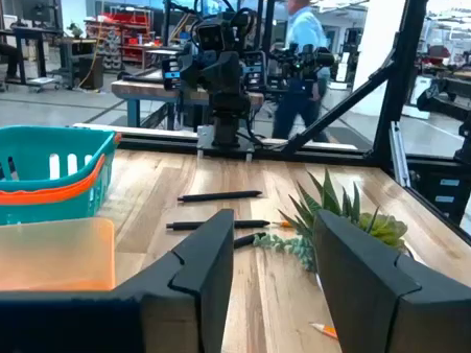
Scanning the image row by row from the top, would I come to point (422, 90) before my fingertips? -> Yep.
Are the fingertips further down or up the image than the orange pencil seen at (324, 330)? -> Up.
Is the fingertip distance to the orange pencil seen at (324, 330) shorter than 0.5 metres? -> Yep.
